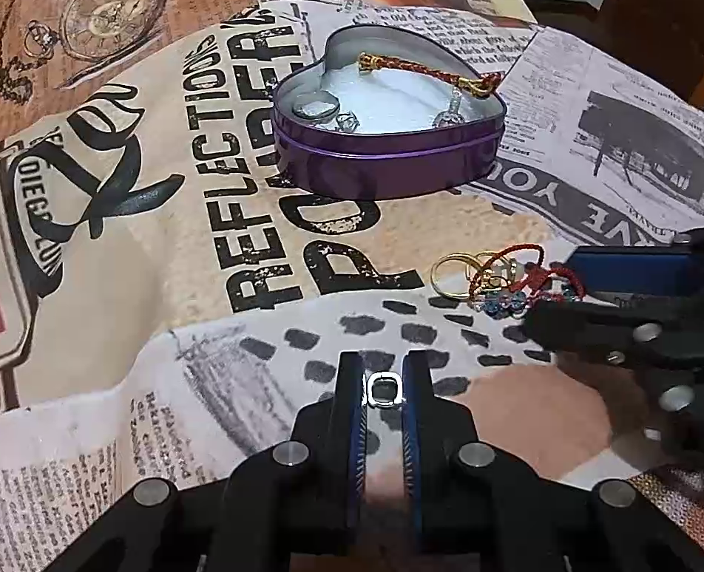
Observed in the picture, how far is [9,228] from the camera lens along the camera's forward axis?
17.2cm

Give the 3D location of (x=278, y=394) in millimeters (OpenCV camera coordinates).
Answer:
(-21, 31, 126)

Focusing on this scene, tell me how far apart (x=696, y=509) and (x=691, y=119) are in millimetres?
265

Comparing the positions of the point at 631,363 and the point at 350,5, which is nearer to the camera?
the point at 631,363

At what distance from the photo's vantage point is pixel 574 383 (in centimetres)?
13.2

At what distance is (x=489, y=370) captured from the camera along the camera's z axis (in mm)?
134

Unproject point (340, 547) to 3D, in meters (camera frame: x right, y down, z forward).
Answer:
(-0.003, 0.046, 0.070)

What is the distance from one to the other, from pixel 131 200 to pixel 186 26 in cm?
30.1

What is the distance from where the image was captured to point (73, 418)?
0.127 meters

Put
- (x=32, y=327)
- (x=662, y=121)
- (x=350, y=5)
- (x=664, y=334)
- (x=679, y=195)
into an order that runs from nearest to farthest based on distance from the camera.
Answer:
(x=664, y=334) → (x=32, y=327) → (x=679, y=195) → (x=662, y=121) → (x=350, y=5)

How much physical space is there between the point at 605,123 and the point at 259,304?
22.0 cm

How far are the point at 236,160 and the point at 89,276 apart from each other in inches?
3.31

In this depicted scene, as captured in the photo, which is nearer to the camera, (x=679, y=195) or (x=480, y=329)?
(x=480, y=329)

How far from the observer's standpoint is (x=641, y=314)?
4.46 inches

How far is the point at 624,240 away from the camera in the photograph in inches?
6.87

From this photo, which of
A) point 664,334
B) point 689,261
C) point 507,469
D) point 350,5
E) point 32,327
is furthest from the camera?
point 350,5

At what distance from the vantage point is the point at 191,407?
12.0 centimetres

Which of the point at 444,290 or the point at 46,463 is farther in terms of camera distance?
the point at 444,290

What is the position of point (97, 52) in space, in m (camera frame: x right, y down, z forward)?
(-0.266, -0.231, 0.367)

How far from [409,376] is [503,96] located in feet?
0.646

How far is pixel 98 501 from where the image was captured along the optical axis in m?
0.111

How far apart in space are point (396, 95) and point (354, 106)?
0.066ft

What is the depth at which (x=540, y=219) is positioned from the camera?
180 mm
